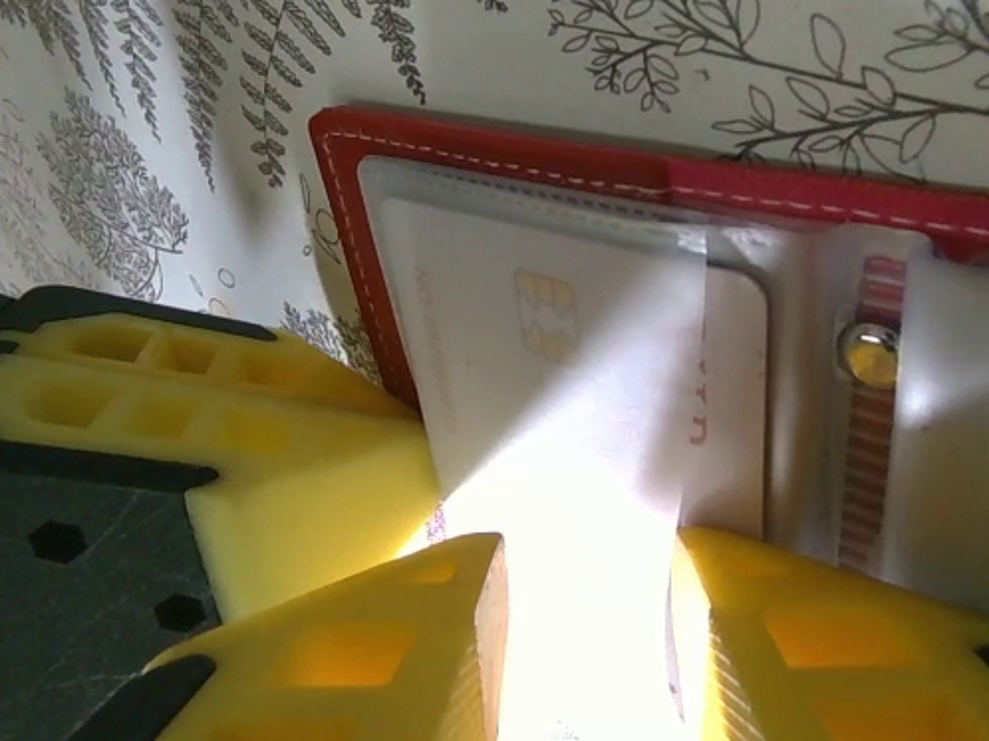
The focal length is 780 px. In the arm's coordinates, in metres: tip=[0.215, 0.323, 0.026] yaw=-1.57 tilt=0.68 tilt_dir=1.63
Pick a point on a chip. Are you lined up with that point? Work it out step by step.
Chip: at (537, 332)
Where the gripper would land, going straight down: (628, 529)
Offset right in the image ≈ -0.013 m
Offset up in the image ≈ 0.025 m
Image right, in the arm's axes = (cos(yaw), sin(yaw)) = (cos(-1.57), sin(-1.57)) = (0.001, -1.000)
Image up, in the arm's axes = (-sin(yaw), cos(yaw)) = (1.000, 0.001)
Move = offset right × image right + offset up × image up = -0.013 × (0.001, -1.000) + 0.025 × (1.000, 0.001) = (0.025, 0.013) m
Goal = tip + move = (0.215, 0.323) + (0.025, 0.013) = (0.240, 0.336) m
Length of the move = √(0.025² + 0.013²) = 0.028 m
Lined up (within 0.02 m)? 0.028 ≥ 0.02, so no
